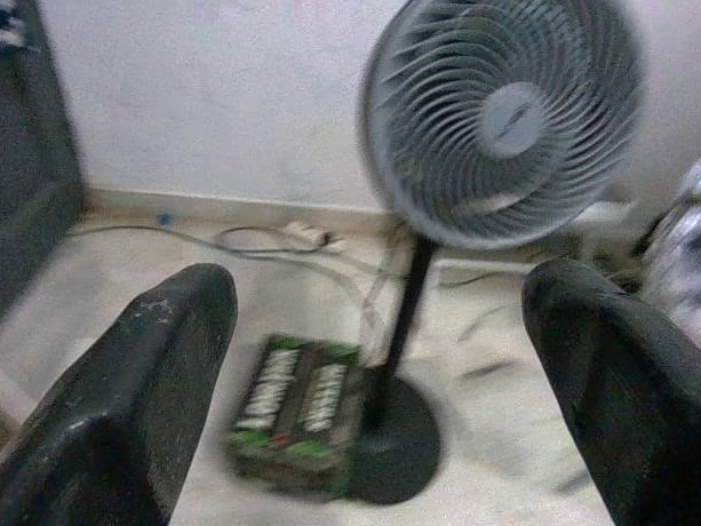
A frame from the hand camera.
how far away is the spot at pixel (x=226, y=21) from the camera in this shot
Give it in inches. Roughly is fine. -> 42 in
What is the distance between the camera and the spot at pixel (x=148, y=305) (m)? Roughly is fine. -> 0.07 m
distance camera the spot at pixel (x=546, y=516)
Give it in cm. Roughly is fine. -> 84 cm
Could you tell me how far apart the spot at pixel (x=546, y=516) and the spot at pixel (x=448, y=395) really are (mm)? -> 280 mm
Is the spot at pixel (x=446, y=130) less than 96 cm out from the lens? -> yes
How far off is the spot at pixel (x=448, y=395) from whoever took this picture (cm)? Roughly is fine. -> 100 cm
